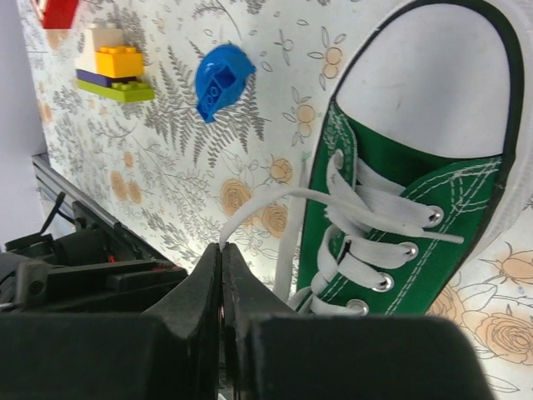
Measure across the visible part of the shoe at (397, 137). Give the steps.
Physical span ≈ 9.1 cm
Edges: (336, 90), (512, 224)
Span in the image = √((512 − 336)² + (224 − 90)²) = 221 px
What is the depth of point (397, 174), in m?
0.15
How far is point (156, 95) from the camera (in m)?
0.33
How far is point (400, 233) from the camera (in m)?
0.14
